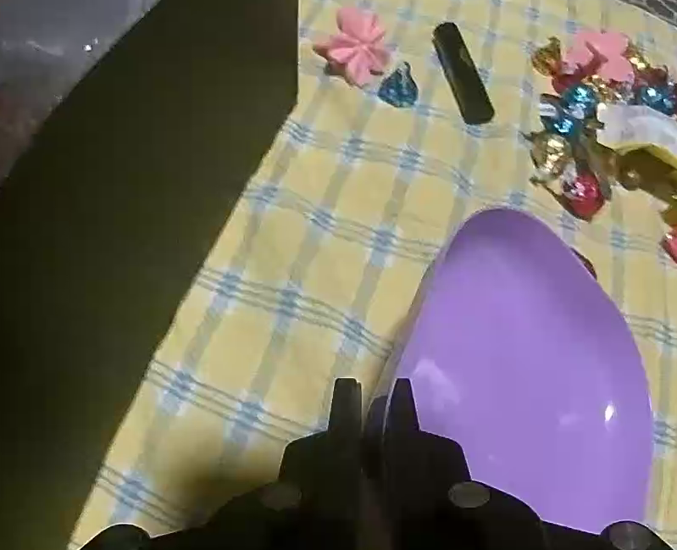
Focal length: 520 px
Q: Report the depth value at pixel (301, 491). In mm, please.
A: The z-distance from the camera to pixel (301, 491) is 76 millimeters.
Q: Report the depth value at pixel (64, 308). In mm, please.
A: The z-distance from the camera to pixel (64, 308) is 127 millimeters.
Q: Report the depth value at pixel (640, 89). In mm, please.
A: The z-distance from the camera to pixel (640, 89) is 275 millimeters.
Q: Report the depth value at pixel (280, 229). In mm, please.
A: The z-distance from the camera to pixel (280, 229) is 228 millimeters.
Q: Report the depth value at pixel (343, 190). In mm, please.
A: The z-distance from the camera to pixel (343, 190) is 240 millimeters.
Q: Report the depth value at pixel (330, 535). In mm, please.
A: The z-distance from the camera to pixel (330, 535) is 69 millimeters.
